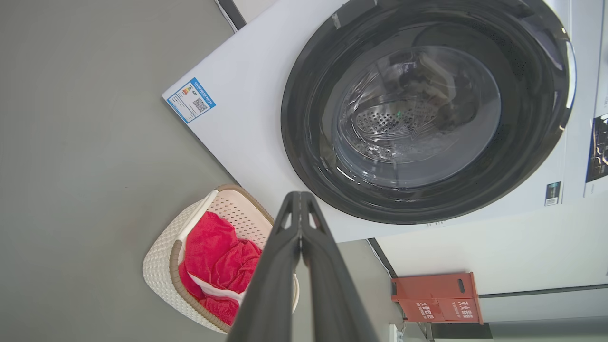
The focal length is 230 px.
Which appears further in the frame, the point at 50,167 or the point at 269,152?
the point at 269,152

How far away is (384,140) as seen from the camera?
565 millimetres

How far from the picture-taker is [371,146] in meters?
0.579

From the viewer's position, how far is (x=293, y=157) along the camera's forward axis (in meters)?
0.570

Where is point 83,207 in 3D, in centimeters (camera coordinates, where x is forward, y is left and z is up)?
(41.9, 40.9, -4.9)

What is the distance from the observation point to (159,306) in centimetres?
47.1

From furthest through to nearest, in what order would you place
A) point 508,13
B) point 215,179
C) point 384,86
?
point 215,179 > point 384,86 > point 508,13

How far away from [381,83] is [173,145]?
54.5 cm

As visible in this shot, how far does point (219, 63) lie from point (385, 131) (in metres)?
0.417

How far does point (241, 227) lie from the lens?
2.042 feet

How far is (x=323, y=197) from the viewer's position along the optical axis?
624mm

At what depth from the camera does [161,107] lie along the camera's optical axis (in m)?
0.626

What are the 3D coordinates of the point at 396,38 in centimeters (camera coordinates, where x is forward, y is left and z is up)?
(39.9, -16.4, 25.0)

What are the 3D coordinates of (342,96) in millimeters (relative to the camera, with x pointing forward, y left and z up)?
(500, -86, 183)

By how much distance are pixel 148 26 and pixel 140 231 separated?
604 mm

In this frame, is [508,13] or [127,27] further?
[127,27]

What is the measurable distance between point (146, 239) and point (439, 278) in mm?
2318

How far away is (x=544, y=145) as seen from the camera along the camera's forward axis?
1.371 feet

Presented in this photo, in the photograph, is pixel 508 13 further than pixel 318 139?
No

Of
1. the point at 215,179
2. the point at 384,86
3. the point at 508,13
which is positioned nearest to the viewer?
the point at 508,13

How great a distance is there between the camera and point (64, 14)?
1.563ft

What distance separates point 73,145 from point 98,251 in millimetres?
211

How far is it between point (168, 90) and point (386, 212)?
0.668 metres
